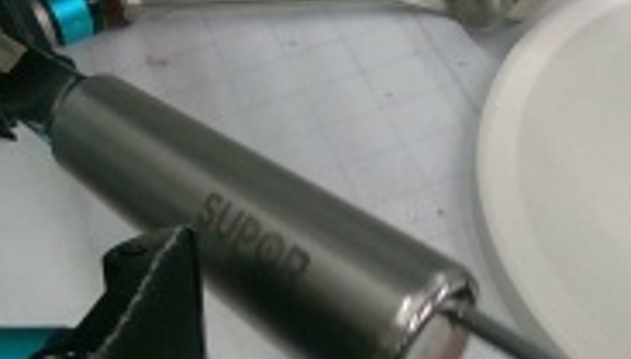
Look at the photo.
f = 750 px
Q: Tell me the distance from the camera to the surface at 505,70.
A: 26.6 cm
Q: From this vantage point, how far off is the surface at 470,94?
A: 27.6 cm
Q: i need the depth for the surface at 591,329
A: 20.6 cm
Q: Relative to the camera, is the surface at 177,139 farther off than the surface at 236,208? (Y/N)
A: Y
